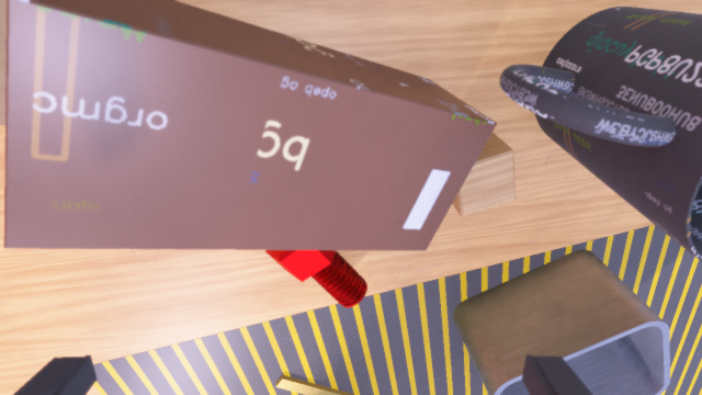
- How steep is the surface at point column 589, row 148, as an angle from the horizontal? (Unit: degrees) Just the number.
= 87
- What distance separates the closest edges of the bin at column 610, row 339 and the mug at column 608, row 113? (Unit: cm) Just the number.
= 7.4
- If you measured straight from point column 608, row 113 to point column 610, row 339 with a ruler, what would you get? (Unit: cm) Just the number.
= 15.4
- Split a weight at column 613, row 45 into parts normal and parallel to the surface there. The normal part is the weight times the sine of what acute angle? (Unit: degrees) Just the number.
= 3
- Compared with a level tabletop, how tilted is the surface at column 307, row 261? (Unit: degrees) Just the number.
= 0
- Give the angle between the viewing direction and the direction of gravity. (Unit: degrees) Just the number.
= 32
